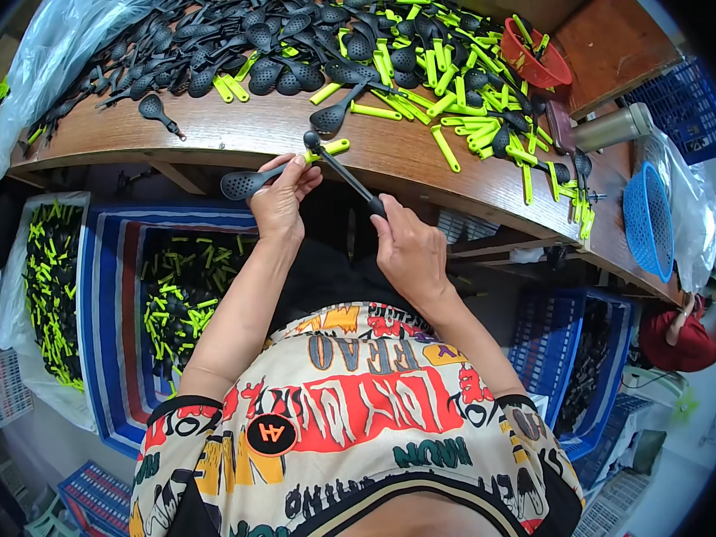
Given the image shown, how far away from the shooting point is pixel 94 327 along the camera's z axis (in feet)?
1.858

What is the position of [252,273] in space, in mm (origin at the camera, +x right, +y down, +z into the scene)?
(-125, 5, 309)

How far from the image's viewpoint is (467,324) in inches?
12.71

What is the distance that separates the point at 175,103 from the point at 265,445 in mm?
489

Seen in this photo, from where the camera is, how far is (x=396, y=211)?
0.305 m

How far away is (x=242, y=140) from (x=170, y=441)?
37.4cm

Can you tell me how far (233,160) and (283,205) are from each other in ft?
0.437

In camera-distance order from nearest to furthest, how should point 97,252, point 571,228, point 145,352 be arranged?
point 571,228
point 97,252
point 145,352

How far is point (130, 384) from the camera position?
751mm

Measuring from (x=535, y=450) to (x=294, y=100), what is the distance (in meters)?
0.525

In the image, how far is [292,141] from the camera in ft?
1.124

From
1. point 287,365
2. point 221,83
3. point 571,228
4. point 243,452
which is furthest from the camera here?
point 571,228

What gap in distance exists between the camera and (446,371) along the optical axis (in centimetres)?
25.7

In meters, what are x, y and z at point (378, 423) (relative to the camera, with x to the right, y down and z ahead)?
(0.017, 0.121, 0.190)

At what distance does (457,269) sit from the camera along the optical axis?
1166mm

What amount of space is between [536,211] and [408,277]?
0.300 meters

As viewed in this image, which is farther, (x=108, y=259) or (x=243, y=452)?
(x=108, y=259)

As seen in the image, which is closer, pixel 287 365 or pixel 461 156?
pixel 287 365

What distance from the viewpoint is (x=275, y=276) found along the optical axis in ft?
1.073

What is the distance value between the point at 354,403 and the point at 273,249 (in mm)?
195

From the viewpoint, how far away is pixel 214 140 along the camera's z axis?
32.8 cm

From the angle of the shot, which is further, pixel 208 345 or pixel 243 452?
pixel 208 345

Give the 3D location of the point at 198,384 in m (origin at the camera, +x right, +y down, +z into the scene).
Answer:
(-0.181, 0.132, 0.256)
